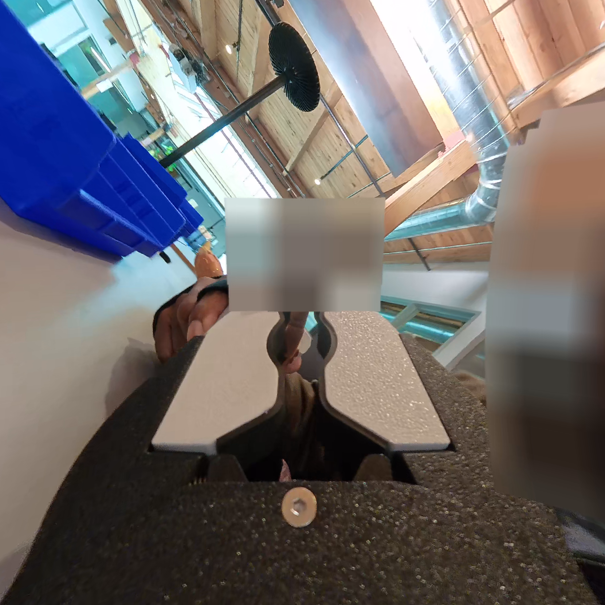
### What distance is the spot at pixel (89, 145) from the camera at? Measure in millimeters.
Looks like 240 mm.

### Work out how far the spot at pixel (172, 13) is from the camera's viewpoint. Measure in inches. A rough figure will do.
Around 198 in.

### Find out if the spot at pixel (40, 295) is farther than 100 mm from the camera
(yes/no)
yes

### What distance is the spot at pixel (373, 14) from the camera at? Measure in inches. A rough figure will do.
Looks like 83 in.

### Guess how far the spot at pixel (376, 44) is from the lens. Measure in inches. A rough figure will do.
84 in or so.

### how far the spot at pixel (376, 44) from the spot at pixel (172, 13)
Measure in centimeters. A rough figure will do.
About 498 cm apart.

